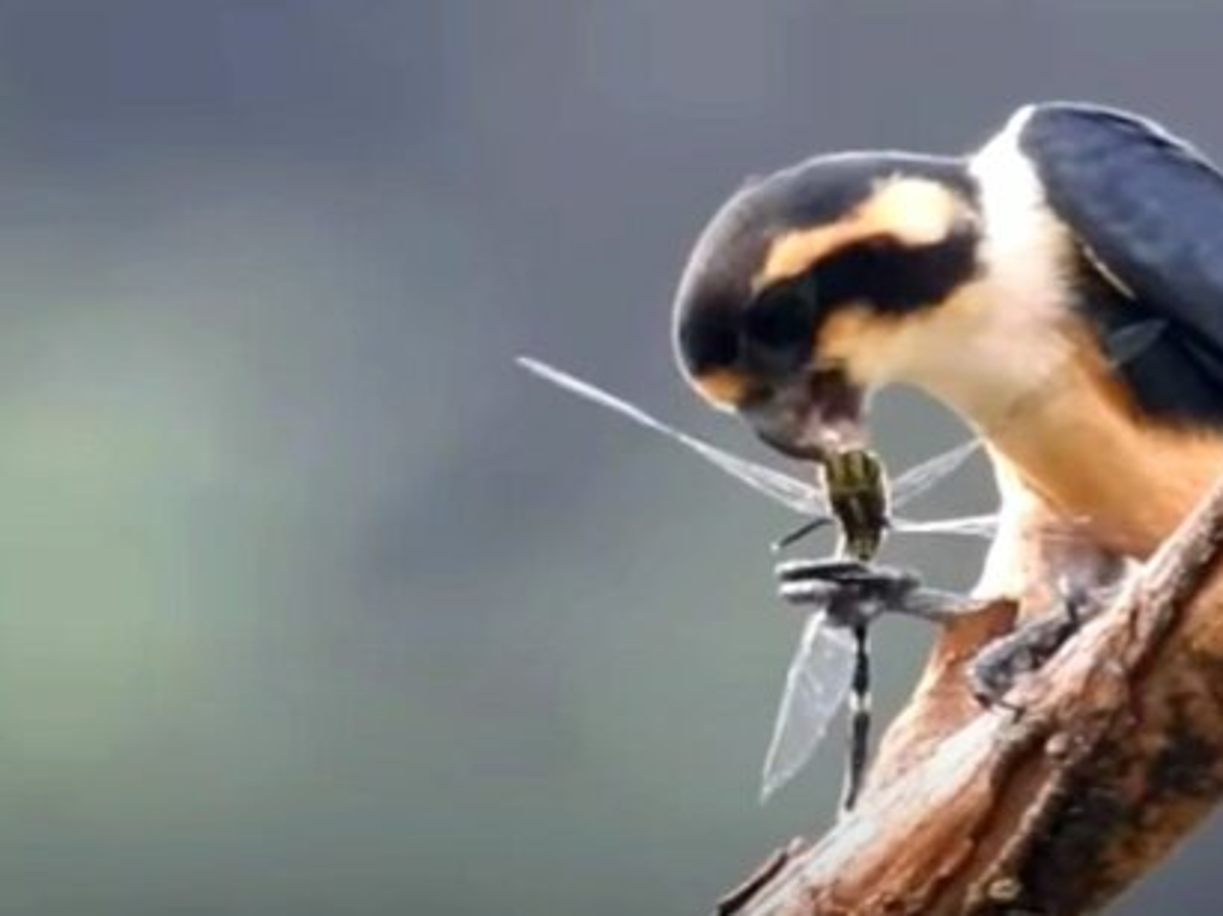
The estimated width of the dragonfly at pixel (857, 541) is 66 mm.
Measured in 3D, the distance from the dragonfly at pixel (857, 541) to the small bird of prey at pixel (1149, 419) is 36 mm.
The small bird of prey is at a depth of 572 mm.
